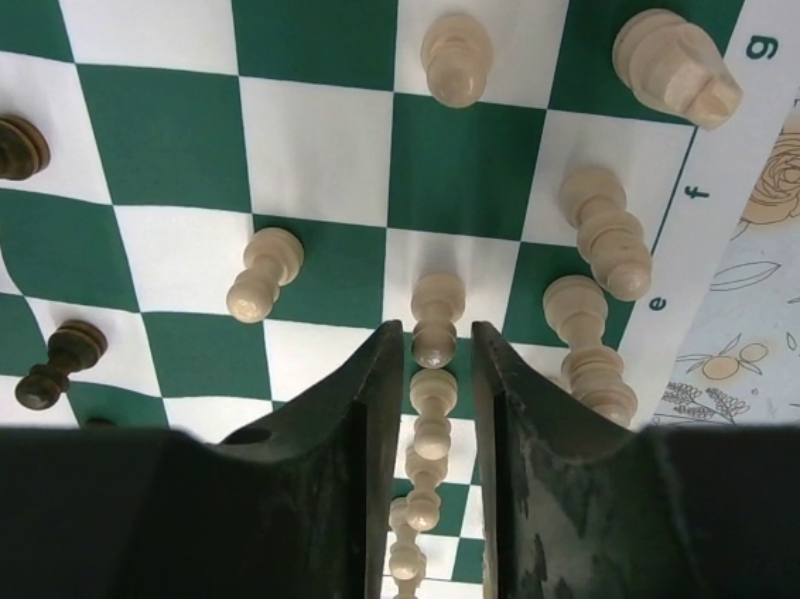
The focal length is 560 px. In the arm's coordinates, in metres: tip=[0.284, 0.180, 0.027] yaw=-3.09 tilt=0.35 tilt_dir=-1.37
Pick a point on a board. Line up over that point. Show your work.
Board: at (218, 76)
Where the gripper would land: (433, 337)
Error right in the picture ≈ -0.051 m
Error up in the picture ≈ 0.066 m
Picture right, in the arm's axes = (cos(yaw), sin(yaw)) = (cos(-3.09), sin(-3.09)) = (-0.999, -0.052)
Picture up, in the arm's axes = (-sin(yaw), cos(yaw)) = (0.052, -0.999)
Move = error right × picture right + error up × picture up = -0.051 × (-0.999, -0.052) + 0.066 × (0.052, -0.999) = (0.054, -0.063) m
Goal = tip + move = (0.284, 0.180) + (0.054, -0.063) = (0.338, 0.117) m
Length of the move = √(0.054² + (-0.063)²) = 0.083 m
Lined up already (within 0.02 m)? 0.083 ≥ 0.02, so no
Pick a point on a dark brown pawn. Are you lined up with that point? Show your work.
Dark brown pawn: at (77, 344)
Where the gripper would land: (433, 337)
Error right in the picture ≈ -0.112 m
Error up in the picture ≈ -0.013 m
Picture right, in the arm's axes = (cos(yaw), sin(yaw)) = (cos(-3.09), sin(-3.09)) = (-0.999, -0.052)
Picture up, in the arm's axes = (-sin(yaw), cos(yaw)) = (0.052, -0.999)
Move = error right × picture right + error up × picture up = -0.112 × (-0.999, -0.052) + (-0.013) × (0.052, -0.999) = (0.111, 0.019) m
Goal = tip + move = (0.284, 0.180) + (0.111, 0.019) = (0.395, 0.199) m
Length of the move = √(0.111² + 0.019²) = 0.113 m
Lined up (within 0.02 m)? 0.113 ≥ 0.02, so no
